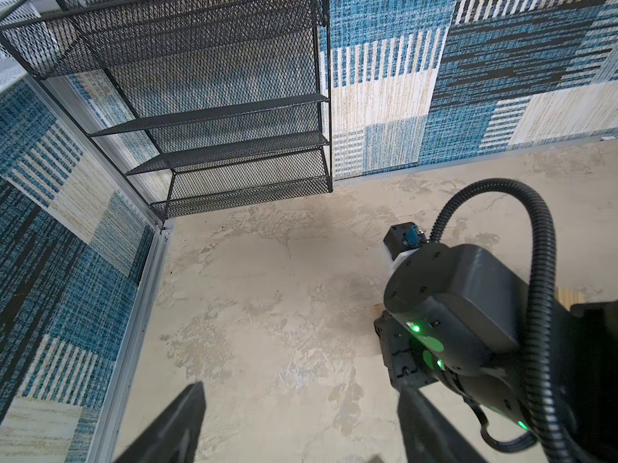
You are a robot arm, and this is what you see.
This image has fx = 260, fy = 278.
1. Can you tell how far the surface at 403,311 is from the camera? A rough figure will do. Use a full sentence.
The image puts the surface at 403,311 at a depth of 6 inches.
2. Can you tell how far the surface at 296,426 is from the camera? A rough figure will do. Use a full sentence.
The image puts the surface at 296,426 at a depth of 14 inches.
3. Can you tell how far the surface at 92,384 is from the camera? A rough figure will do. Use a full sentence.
The image puts the surface at 92,384 at a depth of 16 inches.
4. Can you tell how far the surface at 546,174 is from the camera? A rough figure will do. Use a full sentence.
The image puts the surface at 546,174 at a depth of 21 inches.
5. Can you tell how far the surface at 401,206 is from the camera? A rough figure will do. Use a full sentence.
The image puts the surface at 401,206 at a depth of 21 inches.
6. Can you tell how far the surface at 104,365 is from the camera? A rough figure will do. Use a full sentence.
The image puts the surface at 104,365 at a depth of 17 inches.
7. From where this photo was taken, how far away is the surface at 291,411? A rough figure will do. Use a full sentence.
Relative to the camera, the surface at 291,411 sits at a depth of 14 inches.
